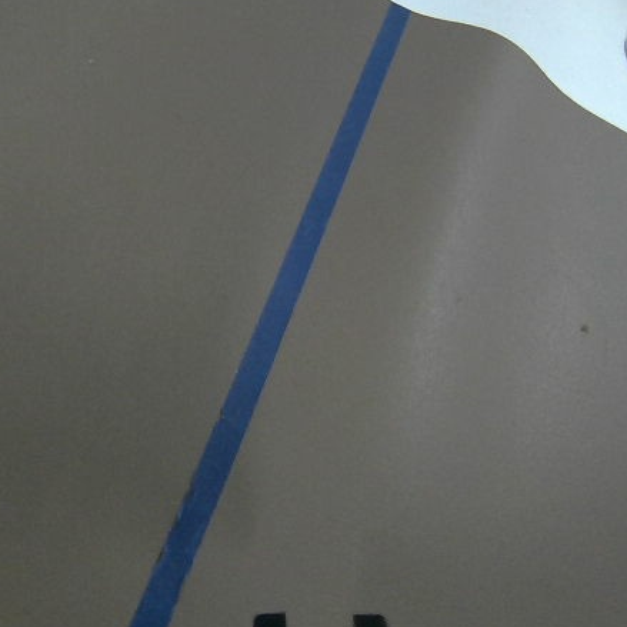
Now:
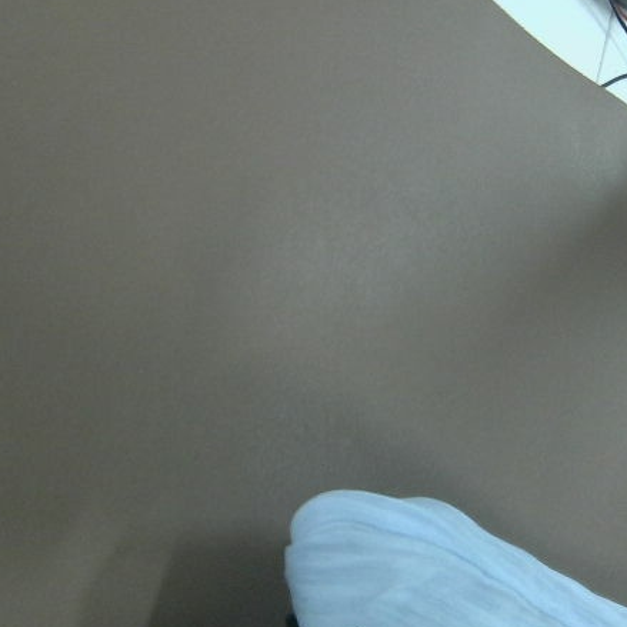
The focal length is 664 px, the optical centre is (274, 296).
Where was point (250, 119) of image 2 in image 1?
out of view
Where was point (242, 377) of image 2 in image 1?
out of view
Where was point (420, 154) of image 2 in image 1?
out of view
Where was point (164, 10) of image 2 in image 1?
[581, 348]
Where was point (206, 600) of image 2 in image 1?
out of view
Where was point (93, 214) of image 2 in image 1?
[591, 569]
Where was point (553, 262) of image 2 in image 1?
out of view
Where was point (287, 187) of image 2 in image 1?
out of view
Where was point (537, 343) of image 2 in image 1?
out of view
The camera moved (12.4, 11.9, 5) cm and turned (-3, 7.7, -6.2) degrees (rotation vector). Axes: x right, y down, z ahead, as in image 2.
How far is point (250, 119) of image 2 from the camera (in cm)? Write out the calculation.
Same point in image 1: out of view, so can't triangulate
Depth ~ 23.9 cm
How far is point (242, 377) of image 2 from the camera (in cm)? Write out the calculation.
Same point in image 1: out of view, so can't triangulate
Depth ~ 20.9 cm
